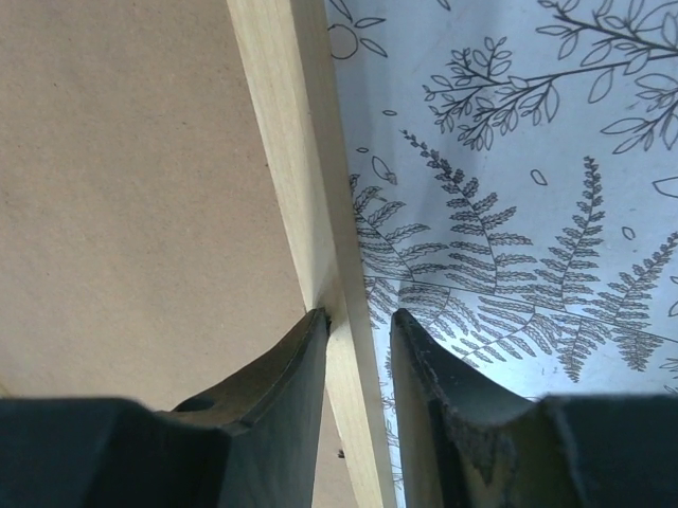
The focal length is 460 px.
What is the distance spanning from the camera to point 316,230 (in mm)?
128

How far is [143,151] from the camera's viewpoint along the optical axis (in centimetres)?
14.9

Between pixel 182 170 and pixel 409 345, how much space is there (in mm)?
92

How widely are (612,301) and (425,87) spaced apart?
0.076m

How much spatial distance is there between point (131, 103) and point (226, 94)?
1.36 inches

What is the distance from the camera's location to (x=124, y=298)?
0.212 meters

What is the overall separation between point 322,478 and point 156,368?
109mm

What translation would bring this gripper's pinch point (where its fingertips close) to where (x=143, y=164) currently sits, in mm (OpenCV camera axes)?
(-70, -49, 4)

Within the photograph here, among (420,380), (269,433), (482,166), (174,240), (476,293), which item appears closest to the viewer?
(269,433)

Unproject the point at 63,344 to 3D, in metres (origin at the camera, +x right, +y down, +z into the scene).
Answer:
(-0.161, 0.053, 0.272)

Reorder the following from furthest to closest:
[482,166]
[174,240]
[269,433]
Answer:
[174,240] → [482,166] → [269,433]

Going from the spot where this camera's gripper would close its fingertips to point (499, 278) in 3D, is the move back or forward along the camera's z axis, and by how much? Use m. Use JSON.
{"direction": "back", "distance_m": 0.018}

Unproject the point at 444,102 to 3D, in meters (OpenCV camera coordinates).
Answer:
(0.025, -0.036, 0.106)

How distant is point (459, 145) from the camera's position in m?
0.111

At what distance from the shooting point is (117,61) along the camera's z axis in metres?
0.131

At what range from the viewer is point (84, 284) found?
0.218m

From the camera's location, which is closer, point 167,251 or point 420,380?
point 420,380

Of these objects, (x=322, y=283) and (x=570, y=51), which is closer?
(x=570, y=51)

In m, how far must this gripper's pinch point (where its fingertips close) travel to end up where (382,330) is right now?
0.020

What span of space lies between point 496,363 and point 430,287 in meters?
0.037

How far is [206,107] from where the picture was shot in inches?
5.08

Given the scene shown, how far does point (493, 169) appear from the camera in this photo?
4.40 inches

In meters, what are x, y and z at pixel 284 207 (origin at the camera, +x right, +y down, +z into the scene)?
(-0.015, -0.013, 0.128)

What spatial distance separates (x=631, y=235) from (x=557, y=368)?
0.055m

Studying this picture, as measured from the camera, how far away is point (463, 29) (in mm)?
95

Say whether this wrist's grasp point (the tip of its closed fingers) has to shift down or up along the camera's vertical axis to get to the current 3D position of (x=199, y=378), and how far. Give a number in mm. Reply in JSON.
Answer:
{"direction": "down", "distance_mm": 42}

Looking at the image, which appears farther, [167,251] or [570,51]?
[167,251]
